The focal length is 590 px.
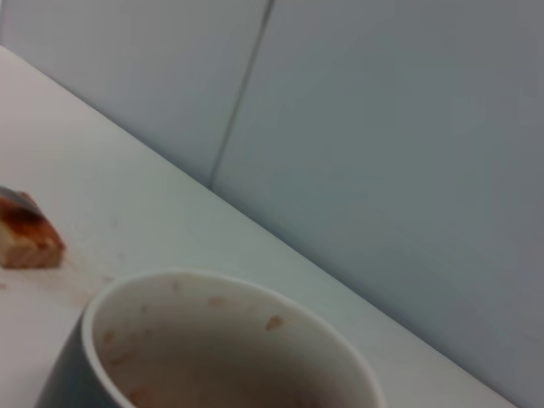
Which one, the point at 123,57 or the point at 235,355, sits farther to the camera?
the point at 123,57

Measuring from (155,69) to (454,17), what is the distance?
11.91 inches

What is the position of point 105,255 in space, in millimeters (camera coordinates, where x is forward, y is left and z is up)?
(351, 99, -30)

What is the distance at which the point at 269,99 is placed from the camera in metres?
0.497

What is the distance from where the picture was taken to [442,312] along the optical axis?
412 millimetres

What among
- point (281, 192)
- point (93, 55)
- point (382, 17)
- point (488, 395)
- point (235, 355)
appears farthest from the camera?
point (93, 55)

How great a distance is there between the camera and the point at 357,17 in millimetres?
443

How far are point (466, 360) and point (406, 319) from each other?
0.049 m

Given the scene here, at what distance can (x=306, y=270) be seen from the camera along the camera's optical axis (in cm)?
44.5

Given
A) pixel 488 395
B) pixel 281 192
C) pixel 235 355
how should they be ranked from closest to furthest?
1. pixel 235 355
2. pixel 488 395
3. pixel 281 192

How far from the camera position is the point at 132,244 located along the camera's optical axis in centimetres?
37.6

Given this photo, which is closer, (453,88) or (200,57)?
(453,88)

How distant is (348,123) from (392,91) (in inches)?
1.67

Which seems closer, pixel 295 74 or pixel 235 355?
pixel 235 355

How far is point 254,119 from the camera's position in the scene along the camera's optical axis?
508 mm

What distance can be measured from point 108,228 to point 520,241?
0.874 feet

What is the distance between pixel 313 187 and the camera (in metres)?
0.473

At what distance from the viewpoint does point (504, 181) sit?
385mm

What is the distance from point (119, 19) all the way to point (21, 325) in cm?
43.0

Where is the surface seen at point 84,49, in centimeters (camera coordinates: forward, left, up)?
(64.9, 20.5, 16.9)

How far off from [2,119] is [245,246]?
0.237 m

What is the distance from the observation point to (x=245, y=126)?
0.515 metres

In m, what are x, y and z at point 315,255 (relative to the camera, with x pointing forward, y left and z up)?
(0.471, -0.035, -0.041)
